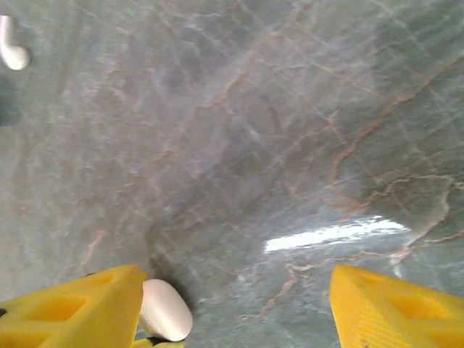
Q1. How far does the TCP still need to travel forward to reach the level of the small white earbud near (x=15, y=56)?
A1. Around 13.1 cm forward.

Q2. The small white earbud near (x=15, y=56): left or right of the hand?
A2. Should be left.

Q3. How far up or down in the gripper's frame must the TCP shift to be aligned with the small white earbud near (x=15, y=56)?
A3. Shift 6.0 cm up.

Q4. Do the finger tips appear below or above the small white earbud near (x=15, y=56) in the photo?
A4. In the photo, the finger tips are below the small white earbud near (x=15, y=56).

